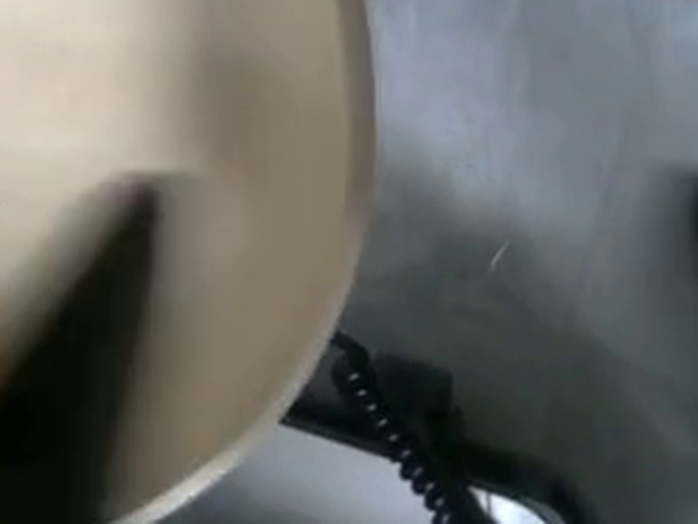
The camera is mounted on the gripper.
the spot at 393,144 observed depth: 74.1 cm
the spot at 679,63 observed depth: 66.0 cm
the spot at 12,141 observed depth: 16.7 cm
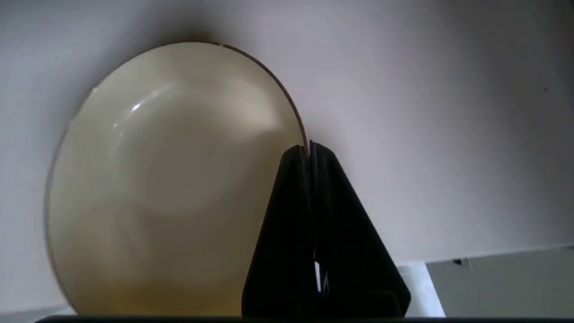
the small bowl at 170,170 observed depth: 17.7 cm
the spot at 478,83 observed depth: 16.9 cm
the spot at 82,180 observed depth: 17.1 cm
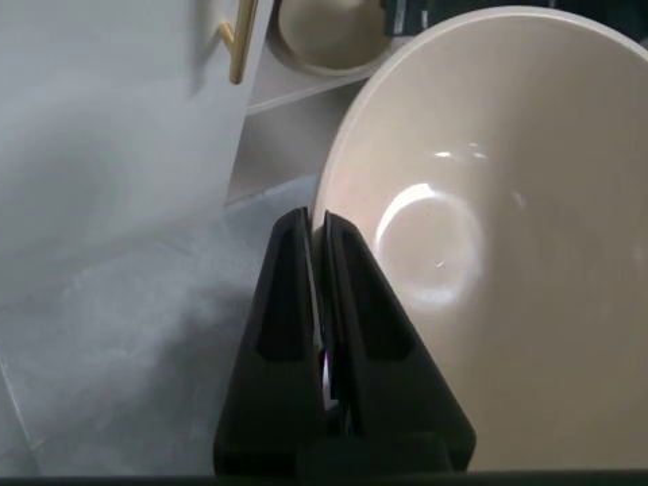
the large bowl at 515,243 observed depth: 18.0 cm
the floor at 95,336 observed depth: 76.7 cm
the spot at 27,137 observed depth: 31.3 cm
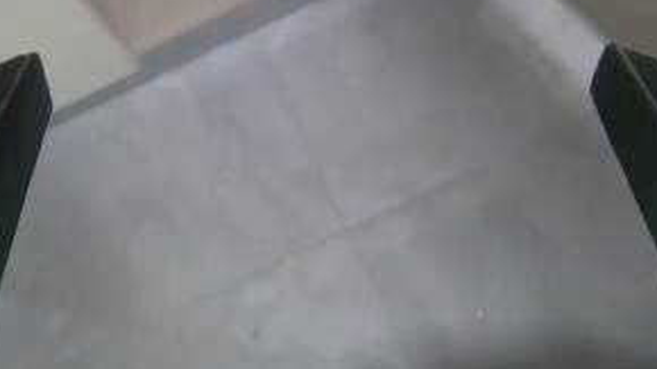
the light tiled floor at 318,284 observed depth: 76.1 cm
the spot at 361,252 observed depth: 76.5 cm
the spot at 60,306 observed depth: 77.0 cm
